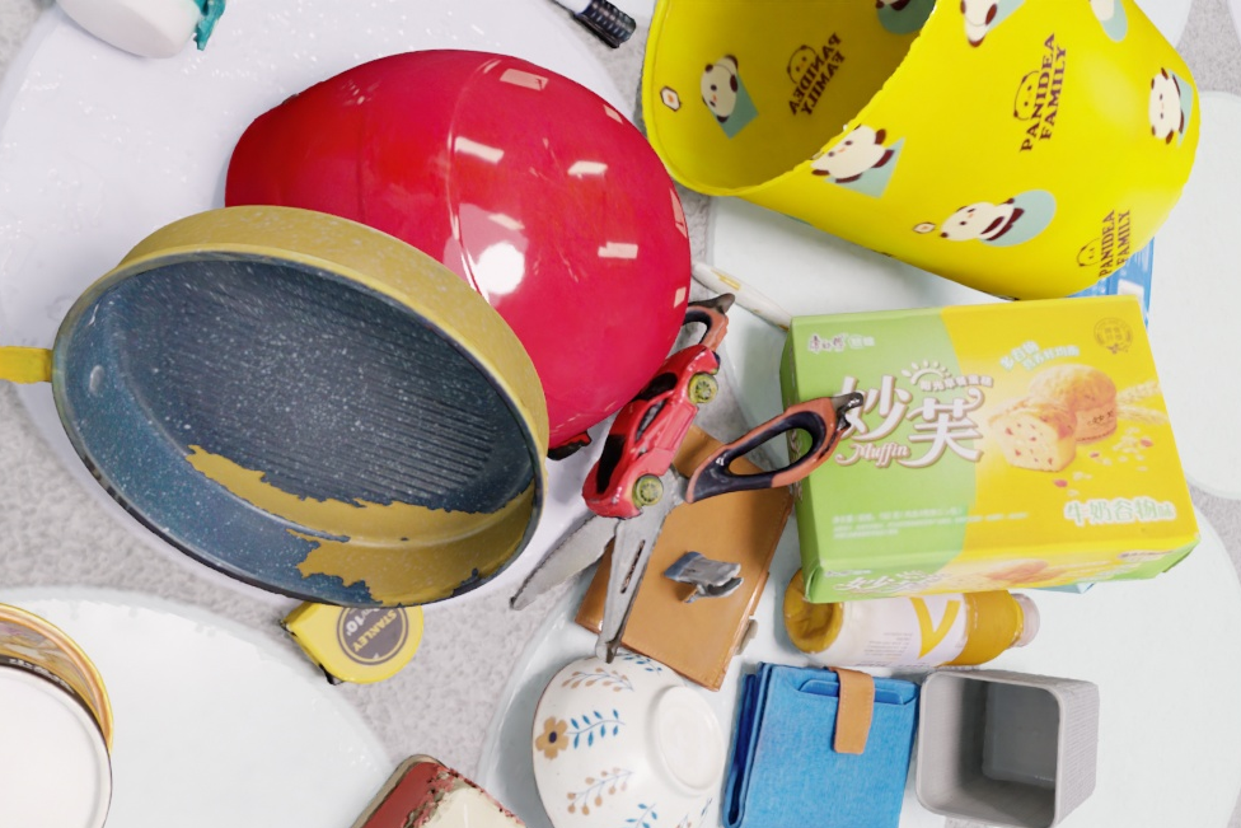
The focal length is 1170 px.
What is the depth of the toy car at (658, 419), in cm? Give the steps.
Edges: (700, 343), (604, 517)
Real span ≈ 10.4 cm
Span in the image = √((700 − 604)² + (517 − 343)²) = 199 px
Distance from the camera = focal length × real span / span in the image = 1170 × 10.4 / 199 = 61.1 cm
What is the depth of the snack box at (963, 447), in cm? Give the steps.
Edges: (796, 505), (1194, 508)
Real span ≈ 22.9 cm
Span in the image = √((1194 − 796)² + (508 − 505)²) = 398 px
Distance from the camera = focal length × real span / span in the image = 1170 × 22.9 / 398 = 67.3 cm
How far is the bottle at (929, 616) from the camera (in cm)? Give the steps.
Edges: (781, 613), (1033, 639)
Real span ≈ 16.2 cm
Span in the image = √((1033 − 781)² + (639 − 613)²) = 253 px
Distance from the camera = focal length × real span / span in the image = 1170 × 16.2 / 253 = 74.9 cm
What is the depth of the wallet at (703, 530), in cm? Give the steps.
Edges: (722, 443), (622, 644)
Real span ≈ 12.9 cm
Span in the image = √((722 − 622)² + (644 − 443)²) = 225 px
Distance from the camera = focal length × real span / span in the image = 1170 × 12.9 / 225 = 67.1 cm
